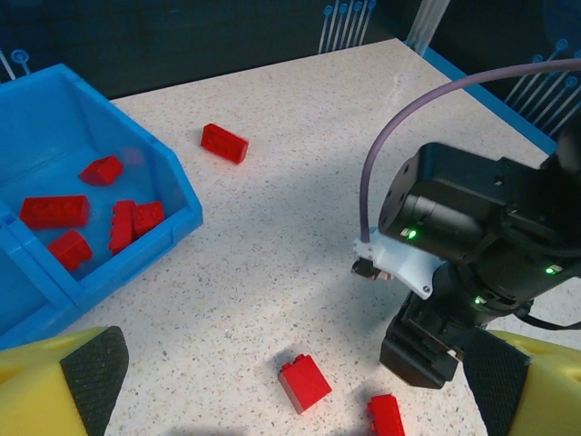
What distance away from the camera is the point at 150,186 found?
42.5cm

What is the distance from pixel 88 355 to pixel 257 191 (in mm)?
416

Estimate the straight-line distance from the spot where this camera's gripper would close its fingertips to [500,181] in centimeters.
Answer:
18.1

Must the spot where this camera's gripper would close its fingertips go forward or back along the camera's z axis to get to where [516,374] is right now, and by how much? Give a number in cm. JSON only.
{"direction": "back", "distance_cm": 2.0}

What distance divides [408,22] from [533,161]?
1.393 feet

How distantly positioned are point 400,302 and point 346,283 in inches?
2.69

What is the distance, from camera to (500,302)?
248 millimetres

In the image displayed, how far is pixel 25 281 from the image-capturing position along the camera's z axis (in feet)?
1.192

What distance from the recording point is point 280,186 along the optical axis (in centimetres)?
49.9

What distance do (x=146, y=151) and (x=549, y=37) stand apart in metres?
0.722

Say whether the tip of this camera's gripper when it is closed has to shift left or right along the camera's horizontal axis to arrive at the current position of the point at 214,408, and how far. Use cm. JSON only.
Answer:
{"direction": "left", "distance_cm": 7.2}

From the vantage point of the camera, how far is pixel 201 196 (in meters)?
0.468

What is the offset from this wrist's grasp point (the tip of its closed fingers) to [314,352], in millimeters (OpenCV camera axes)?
(24, 108, 278)

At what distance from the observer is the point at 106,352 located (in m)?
0.084

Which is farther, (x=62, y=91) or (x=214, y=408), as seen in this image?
(x=62, y=91)

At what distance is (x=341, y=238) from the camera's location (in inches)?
18.21

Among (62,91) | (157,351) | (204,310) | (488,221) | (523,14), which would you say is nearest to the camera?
(488,221)

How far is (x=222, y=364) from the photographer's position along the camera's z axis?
35.1 centimetres

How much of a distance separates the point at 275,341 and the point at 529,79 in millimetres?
700

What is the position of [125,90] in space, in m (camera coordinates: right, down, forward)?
(-0.263, -0.203, 0.561)

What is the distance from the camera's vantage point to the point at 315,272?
428mm

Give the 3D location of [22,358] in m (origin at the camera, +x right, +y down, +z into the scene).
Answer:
(-0.055, 0.029, 0.072)

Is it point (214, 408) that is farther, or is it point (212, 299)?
point (212, 299)

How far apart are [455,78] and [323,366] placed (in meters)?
0.720

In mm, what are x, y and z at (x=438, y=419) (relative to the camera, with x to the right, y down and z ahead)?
(149, 202, 350)

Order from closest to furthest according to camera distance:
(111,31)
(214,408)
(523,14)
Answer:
(214,408)
(111,31)
(523,14)

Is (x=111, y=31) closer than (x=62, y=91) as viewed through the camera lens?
No
